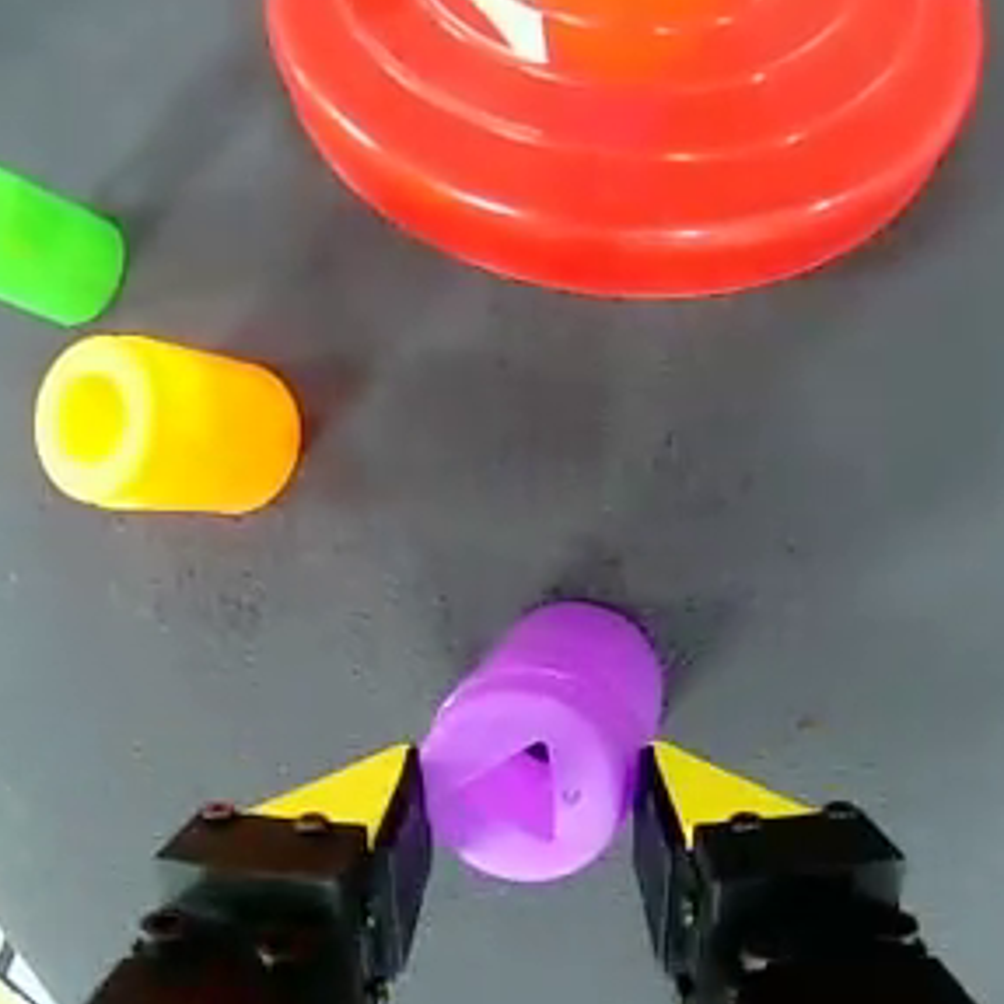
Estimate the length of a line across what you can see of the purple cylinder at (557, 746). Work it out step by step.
True size ~ 2.8 cm
Endpoints: (451, 693), (636, 786)
Size in the image = sqrt((636 - 451)**2 + (786 - 693)**2) = 207 px
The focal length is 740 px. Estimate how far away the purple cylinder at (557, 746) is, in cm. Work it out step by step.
Distance from the camera = focal length * true size / size in the image = 740 * 2.8 / 207 = 10.0 cm
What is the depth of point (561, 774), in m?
0.091
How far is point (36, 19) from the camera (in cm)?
15.7
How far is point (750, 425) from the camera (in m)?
0.146
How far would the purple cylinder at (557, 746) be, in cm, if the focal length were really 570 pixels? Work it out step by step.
Distance from the camera = focal length * true size / size in the image = 570 * 2.8 / 207 = 7.7 cm
